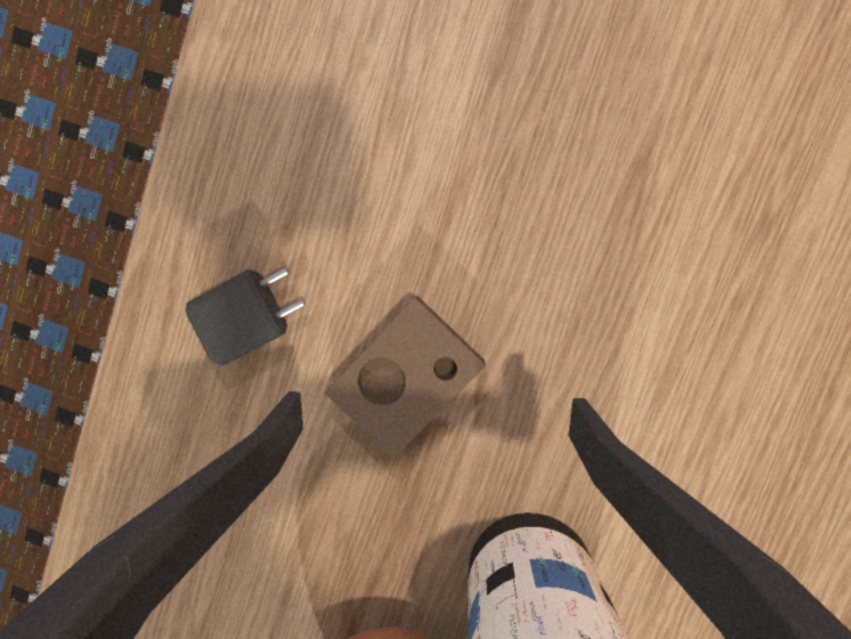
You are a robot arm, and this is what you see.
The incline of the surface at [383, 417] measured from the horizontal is 0 deg.
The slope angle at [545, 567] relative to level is 90 deg.
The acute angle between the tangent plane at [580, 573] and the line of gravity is 0 deg.
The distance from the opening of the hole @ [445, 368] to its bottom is 0.4 in.
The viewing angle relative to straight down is 7 deg.
